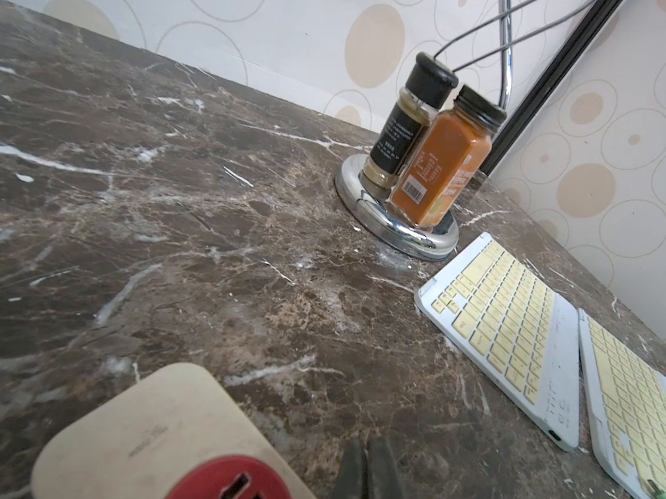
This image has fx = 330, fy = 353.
Side to side, the width of the orange spice jar at <441, 168> is about 5.1 cm.
The distance from the camera to the green plug at <658, 490> is 23.3 cm.
Measured in 3D, the distance from the orange spice jar at <441, 168> to the green plug at <658, 490> is 27.3 cm.
